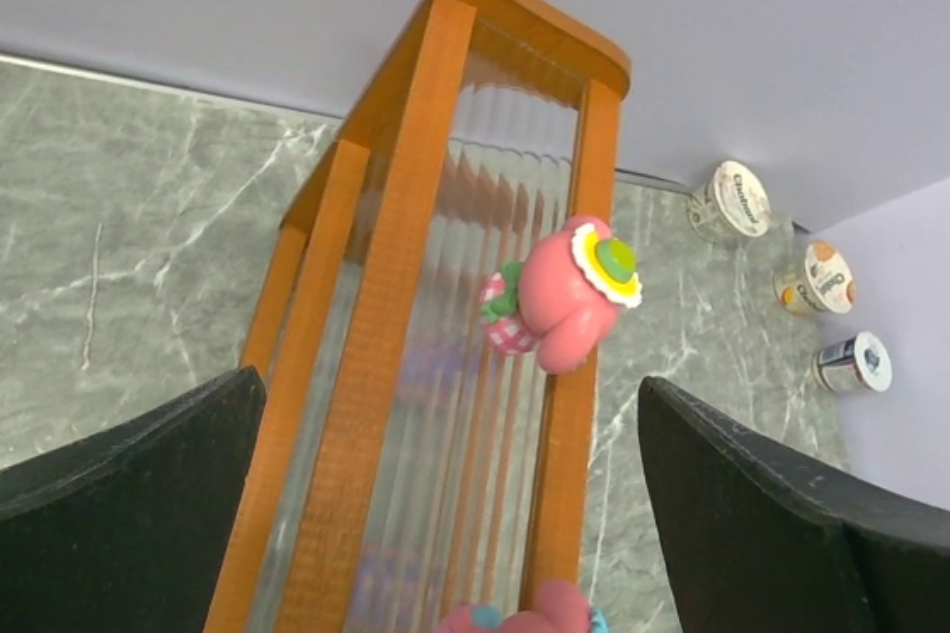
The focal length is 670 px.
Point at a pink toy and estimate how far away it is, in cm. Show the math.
Pixel: (552, 303)
Opposite edges: (525, 260), (602, 337)
Apparent span = √((602 − 525)² + (337 − 260)²) = 109 px
Real span ≈ 3.7 cm
Depth = focal length × real span ÷ apparent span = 670 × 3.7 ÷ 109 = 22.7 cm
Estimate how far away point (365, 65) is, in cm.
55.8
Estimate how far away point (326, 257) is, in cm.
37.8
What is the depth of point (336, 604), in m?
0.199
